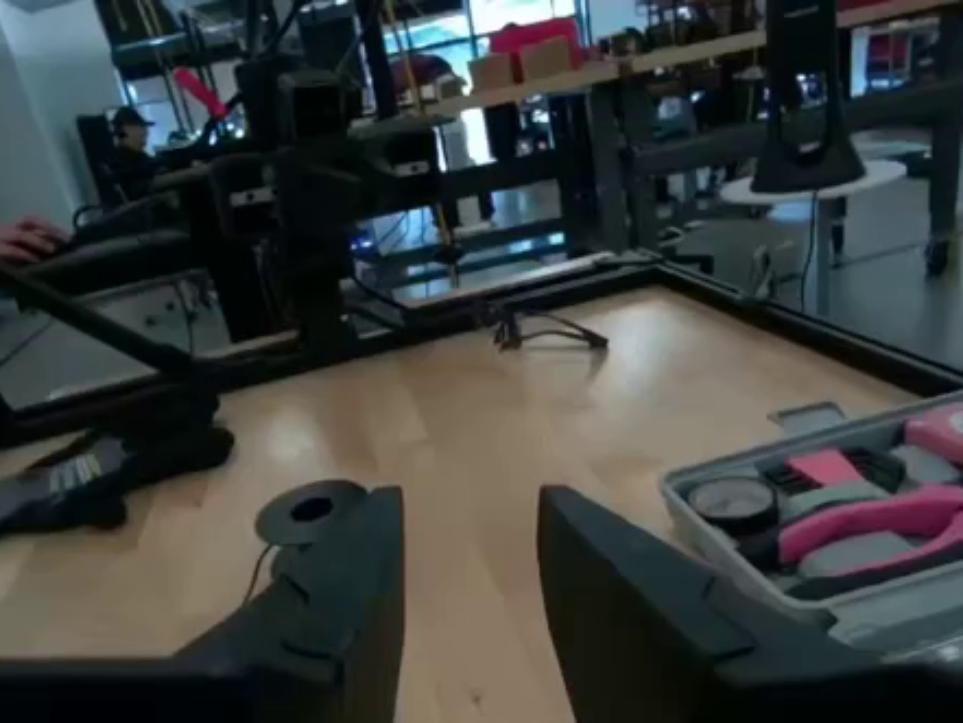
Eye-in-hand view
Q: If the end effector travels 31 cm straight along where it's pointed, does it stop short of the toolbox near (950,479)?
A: no
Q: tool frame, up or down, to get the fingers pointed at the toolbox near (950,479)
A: down
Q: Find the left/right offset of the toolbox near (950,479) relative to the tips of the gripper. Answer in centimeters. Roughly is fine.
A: 25 right
